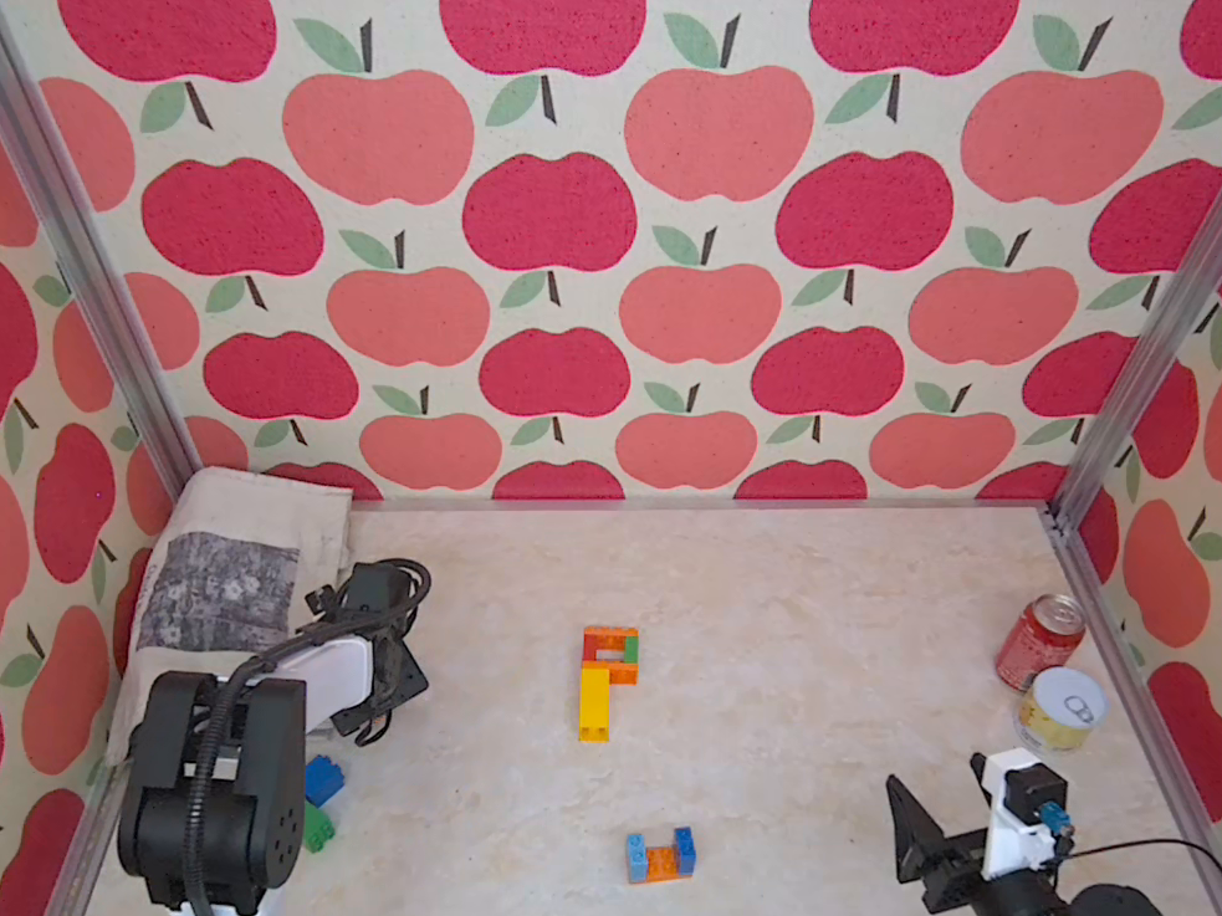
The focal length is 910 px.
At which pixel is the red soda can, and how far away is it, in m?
(1048, 633), 0.965 m
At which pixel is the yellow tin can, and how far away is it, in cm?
(1058, 710), 96.2 cm
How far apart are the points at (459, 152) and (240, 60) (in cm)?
21.8
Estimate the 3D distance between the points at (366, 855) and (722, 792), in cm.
37.6
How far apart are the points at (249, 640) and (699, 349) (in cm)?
63.2
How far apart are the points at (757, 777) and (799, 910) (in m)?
0.147
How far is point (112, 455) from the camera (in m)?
1.083
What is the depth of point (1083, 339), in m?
1.084
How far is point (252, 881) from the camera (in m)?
0.542
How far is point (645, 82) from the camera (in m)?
0.894
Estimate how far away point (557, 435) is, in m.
1.204
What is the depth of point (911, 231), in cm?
100.2
